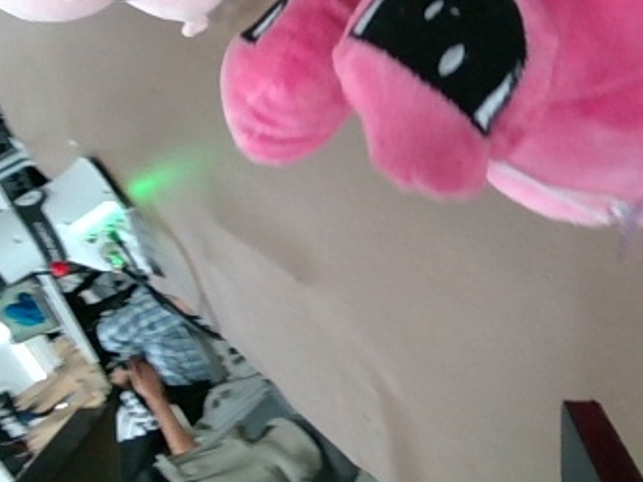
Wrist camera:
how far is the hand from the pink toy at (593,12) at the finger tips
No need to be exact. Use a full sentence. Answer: The distance from the fingertips to the pink toy at (593,12) is 11 cm.
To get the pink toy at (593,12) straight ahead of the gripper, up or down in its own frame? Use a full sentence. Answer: In gripper coordinates, pointing straight at the pink toy at (593,12) requires the gripper to move up.
